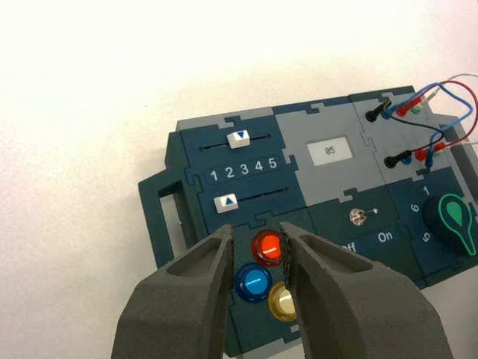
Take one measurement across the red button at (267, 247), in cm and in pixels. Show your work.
Actual size ≈ 3.2 cm
Opposite edges: (267, 229), (267, 265)
Apparent size = 265 − 229 = 36 px
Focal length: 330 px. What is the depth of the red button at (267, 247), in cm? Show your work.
Distance from the camera = focal length × actual size / apparent size = 330 × 3.2 / 36 = 29.3 cm
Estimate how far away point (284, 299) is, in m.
0.281
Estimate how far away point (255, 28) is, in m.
0.480
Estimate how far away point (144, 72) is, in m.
0.412
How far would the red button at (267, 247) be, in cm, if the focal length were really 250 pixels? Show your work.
Distance from the camera = focal length × actual size / apparent size = 250 × 3.2 / 36 = 22.2 cm
